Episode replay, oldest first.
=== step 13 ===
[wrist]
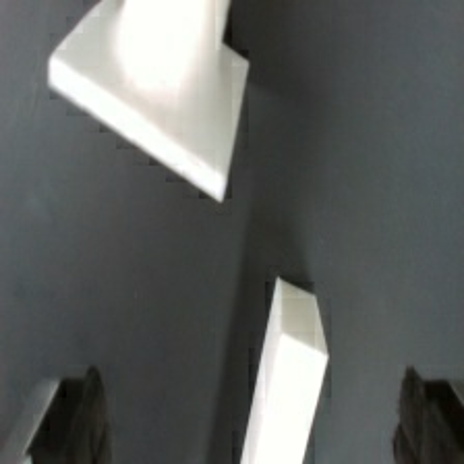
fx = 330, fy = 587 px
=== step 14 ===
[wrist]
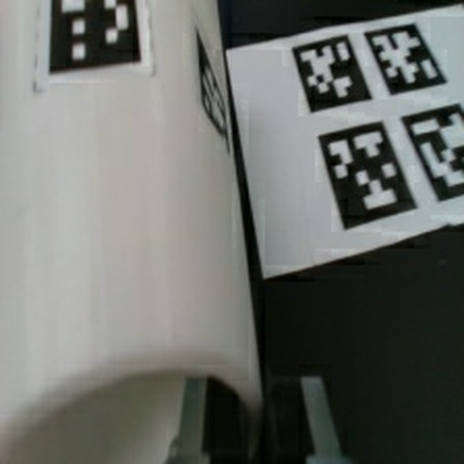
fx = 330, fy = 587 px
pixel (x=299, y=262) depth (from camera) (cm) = 19
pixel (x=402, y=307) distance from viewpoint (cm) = 18
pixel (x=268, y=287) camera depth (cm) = 18
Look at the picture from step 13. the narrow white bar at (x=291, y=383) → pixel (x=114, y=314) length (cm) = 10
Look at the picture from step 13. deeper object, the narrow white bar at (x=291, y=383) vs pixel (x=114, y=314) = pixel (x=114, y=314)
